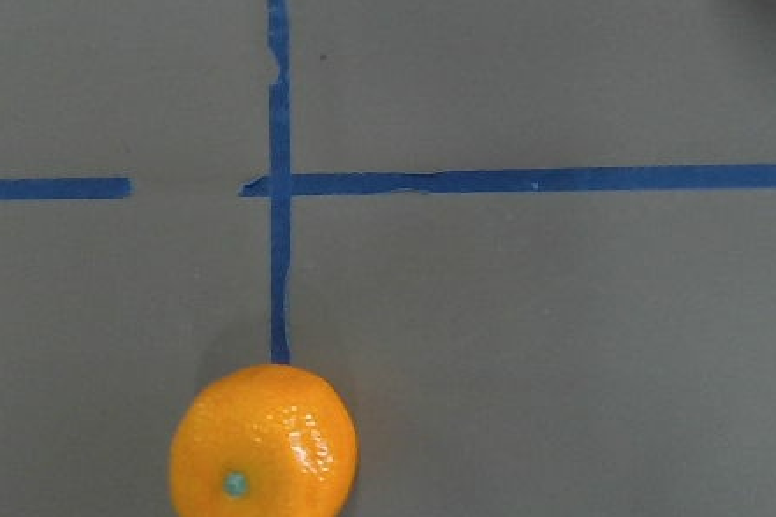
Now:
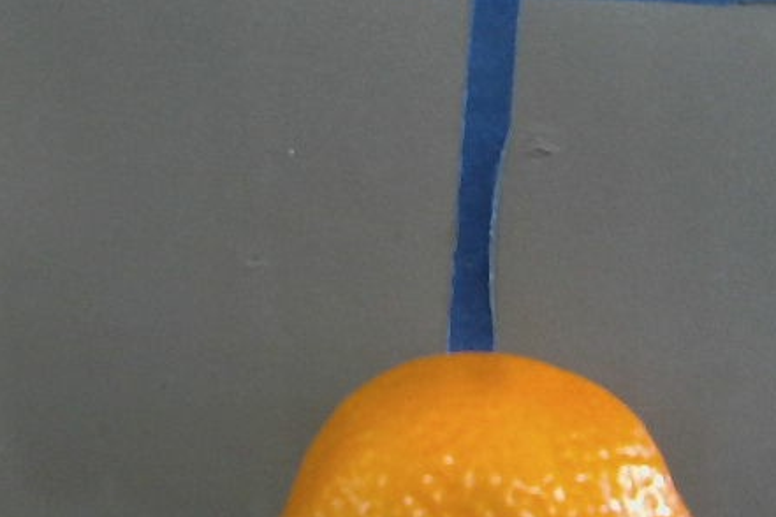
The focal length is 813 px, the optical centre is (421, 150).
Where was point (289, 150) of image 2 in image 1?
[195, 275]
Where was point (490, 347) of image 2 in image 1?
[287, 361]
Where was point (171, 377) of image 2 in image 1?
[153, 381]
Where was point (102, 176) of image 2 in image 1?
[117, 293]
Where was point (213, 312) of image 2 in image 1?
[168, 351]
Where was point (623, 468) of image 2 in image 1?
[291, 406]
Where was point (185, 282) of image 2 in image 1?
[155, 338]
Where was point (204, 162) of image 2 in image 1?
[159, 283]
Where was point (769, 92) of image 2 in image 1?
[407, 233]
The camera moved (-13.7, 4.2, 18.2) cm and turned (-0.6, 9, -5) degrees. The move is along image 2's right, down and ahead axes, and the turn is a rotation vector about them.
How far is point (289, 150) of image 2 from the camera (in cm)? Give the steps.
Match in image 1: (195, 275)
Lens distortion: small
With the camera's turn undone = (195, 275) rotated by (0.6, -9, 5) degrees = (40, 246)
Disparity in x = 40 − 289 = -249 px
Pixels from centre = 40 − 421 = -381 px
Depth = (focal length × move right − pixels from centre × move ahead) / disparity = (813 × (-13.7) − (-381) × 18.2) / (-249) = (-11138.1 − (-6934.2)) / (-249) = -4203.9 / (-249) = 16.9 cm
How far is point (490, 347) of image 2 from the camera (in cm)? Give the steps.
Match in image 1: (287, 361)
Lens distortion: small
With the camera's turn undone = (287, 361) rotated by (0.6, -9, 5) degrees = (133, 342)
Disparity in x = 133 − 490 = -357 px
Pixels from centre = 133 − 421 = -288 px
Depth = (focal length × move right − pixels from centre × move ahead) / disparity = (813 × (-13.7) − (-288) × 18.2) / (-357) = (-11138.1 − (-5241.6)) / (-357) = -5896.5 / (-357) = 16.5 cm
